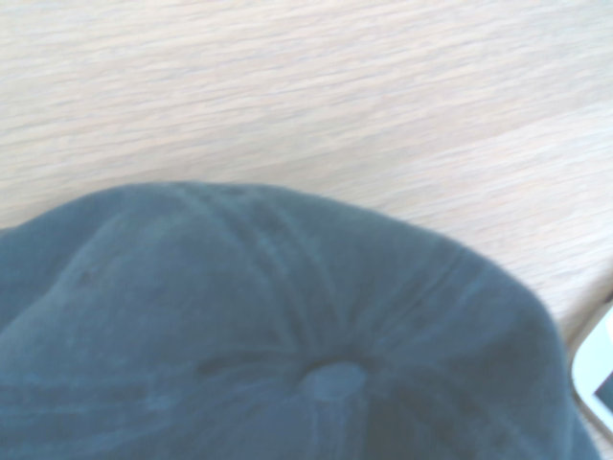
**Question:** Range to the point at (534, 186)?
**Answer:** 198 mm.

**Question:** Distance of the point at (534, 186) relative to the point at (265, 55)?
**Answer:** 101 mm.

**Question:** Can you tell how far the point at (78, 75) is from the camera?
**Answer:** 186 mm.

**Question:** how far is it the point at (311, 315) to the point at (576, 115)
**Answer:** 126 mm.

